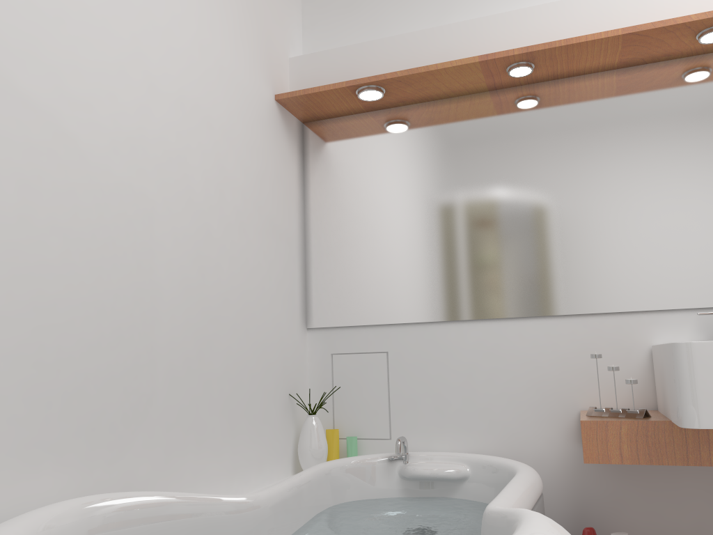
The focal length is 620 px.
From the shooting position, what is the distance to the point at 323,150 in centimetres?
262

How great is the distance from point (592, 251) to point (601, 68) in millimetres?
668

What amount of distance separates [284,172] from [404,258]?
0.59 m

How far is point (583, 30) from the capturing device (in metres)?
2.19

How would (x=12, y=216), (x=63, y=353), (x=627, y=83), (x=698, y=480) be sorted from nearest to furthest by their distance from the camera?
1. (x=12, y=216)
2. (x=63, y=353)
3. (x=698, y=480)
4. (x=627, y=83)

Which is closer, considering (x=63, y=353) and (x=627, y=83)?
(x=63, y=353)

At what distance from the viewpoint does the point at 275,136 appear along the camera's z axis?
241cm

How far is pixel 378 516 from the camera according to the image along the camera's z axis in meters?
1.87

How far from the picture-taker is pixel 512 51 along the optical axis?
2127 mm

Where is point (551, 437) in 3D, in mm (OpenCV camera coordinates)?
(685, 597, 2173)

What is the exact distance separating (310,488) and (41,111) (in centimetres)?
127

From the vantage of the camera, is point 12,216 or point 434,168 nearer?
point 12,216

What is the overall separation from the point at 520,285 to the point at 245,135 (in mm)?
1131

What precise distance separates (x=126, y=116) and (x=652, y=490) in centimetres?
199

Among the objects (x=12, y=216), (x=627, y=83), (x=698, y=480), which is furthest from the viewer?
(x=627, y=83)

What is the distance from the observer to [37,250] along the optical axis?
129 centimetres

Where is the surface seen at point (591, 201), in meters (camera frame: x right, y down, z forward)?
(0.85, -0.24, 2.23)

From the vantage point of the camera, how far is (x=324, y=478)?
200 cm

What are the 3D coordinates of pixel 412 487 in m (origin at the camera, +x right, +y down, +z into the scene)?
(0.20, 0.77, 2.17)

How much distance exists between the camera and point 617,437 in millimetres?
1779

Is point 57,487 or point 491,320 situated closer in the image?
point 57,487

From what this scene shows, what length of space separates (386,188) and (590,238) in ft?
2.64

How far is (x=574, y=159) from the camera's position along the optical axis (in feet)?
7.43
